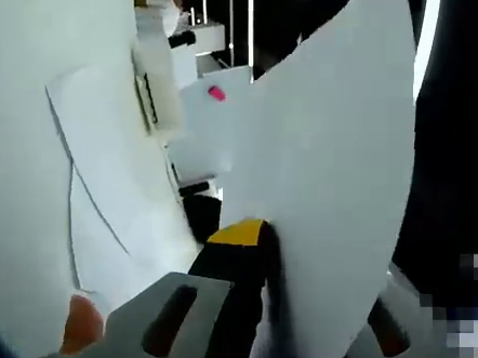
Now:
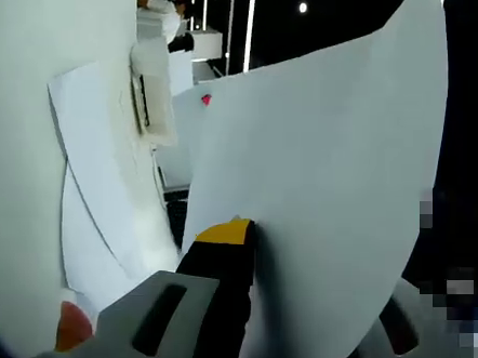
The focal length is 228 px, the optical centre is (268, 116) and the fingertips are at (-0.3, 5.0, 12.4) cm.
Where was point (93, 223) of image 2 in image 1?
[104, 221]
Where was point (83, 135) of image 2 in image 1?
[89, 135]
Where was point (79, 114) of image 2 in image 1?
[82, 114]
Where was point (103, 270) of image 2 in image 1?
[116, 267]
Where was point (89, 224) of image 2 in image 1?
[99, 222]
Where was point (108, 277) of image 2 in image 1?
[121, 273]
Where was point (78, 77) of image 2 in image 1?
[78, 79]
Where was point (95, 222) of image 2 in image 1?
[106, 220]
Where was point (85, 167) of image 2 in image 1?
[93, 167]
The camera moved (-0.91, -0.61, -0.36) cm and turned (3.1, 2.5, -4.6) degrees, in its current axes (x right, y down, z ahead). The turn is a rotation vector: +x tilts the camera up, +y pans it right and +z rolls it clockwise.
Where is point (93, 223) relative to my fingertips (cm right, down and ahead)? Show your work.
Same point in image 1: (104, 221)
Lens distortion: too large to triangulate
Depth by eye ≈ 18.1 cm
Right of the camera ≈ -20.1 cm
Down from the camera ≈ 12.3 cm
Offset = (right, down, depth) - fingertips = (-20.1, 12.3, 18.1) - (-0.3, 5.0, 12.4) = (-19.8, 7.3, 5.7) cm
If I closed now, would that point be between the fingertips? no
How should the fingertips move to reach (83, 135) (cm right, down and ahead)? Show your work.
Same point in image 1: (89, 135)
Lens distortion: noticeable, but triangulation still works here
Corrected for the turn = (89, 135) rotated by (-3.1, -2.5, 4.6) degrees = (70, 133)
Parallax in x = 70 - 83 = -13 px
Pixels from centre = 70 - 268 = -198 px
Depth = (focal length × move right - pixels from centre × move ahead) / parallax = (228 × (-0.91) - (-198) × (-0.36)) / (-13) = (-207.48 - 71.28) / (-13) = -278.76 / (-13) = 21.4 cm
Right of the camera ≈ -23.1 cm
Down from the camera ≈ 2.4 cm
Offset = (right, down, depth) - fingertips = (-23.1, 2.4, 21.4) - (-0.3, 5.0, 12.4) = (-22.8, -2.6, 9.0) cm
If I closed now, would that point be between the fingertips? no
